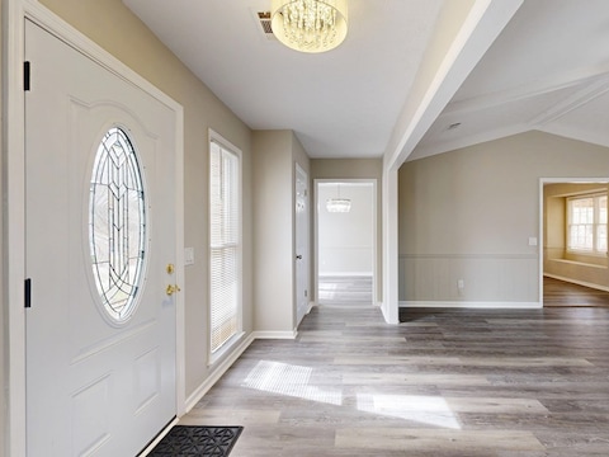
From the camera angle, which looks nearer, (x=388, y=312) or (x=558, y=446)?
(x=558, y=446)

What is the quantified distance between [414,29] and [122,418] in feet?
8.75

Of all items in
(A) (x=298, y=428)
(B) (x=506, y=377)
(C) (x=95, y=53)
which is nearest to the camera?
(C) (x=95, y=53)

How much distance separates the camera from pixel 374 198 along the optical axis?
19.3ft

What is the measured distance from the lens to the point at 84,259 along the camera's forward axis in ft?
5.75

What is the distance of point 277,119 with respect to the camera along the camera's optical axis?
392cm

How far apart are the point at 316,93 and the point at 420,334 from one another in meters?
2.99

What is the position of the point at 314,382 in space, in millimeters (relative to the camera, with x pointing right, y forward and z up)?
(92, 3050, -1280)

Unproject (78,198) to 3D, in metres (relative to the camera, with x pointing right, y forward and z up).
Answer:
(-0.97, 1.72, 0.13)

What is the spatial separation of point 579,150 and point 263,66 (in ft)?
17.7

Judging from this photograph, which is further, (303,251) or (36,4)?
(303,251)

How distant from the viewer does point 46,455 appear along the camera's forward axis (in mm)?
1550

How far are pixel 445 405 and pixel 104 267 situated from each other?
7.78ft

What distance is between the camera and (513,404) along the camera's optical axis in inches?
99.6

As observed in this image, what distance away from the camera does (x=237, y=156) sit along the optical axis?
3.85m

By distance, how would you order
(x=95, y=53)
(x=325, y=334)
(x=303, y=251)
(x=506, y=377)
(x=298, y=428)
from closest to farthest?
(x=95, y=53) < (x=298, y=428) < (x=506, y=377) < (x=325, y=334) < (x=303, y=251)

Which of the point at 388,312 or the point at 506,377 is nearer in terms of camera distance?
the point at 506,377

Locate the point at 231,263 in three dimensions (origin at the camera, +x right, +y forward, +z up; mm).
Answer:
(-705, 3744, -347)

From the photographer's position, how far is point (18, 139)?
143 centimetres

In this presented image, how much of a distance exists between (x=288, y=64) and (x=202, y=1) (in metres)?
0.76

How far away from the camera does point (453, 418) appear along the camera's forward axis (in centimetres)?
240

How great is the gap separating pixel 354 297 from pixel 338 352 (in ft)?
9.91

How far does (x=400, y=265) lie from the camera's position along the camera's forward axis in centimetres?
588
